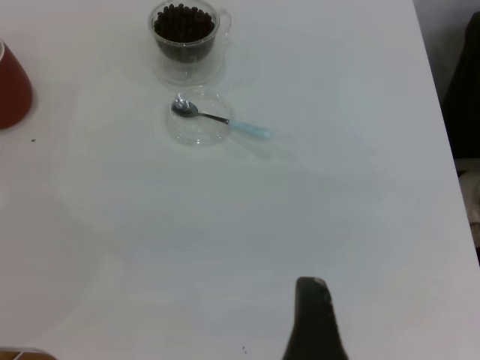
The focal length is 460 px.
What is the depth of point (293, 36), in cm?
65.7
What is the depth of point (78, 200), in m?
0.51
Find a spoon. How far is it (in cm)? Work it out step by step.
Pixel: (182, 106)
Endpoints: (173, 103), (267, 138)
Span in pixels = sqrt((267 - 173)^2 + (138 - 103)^2) = 100 px
Actual span: about 12.8 cm
Depth = focal length * actual span / span in pixels = 460 * 12.8 / 100 = 58.9 cm
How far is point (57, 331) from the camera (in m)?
0.44
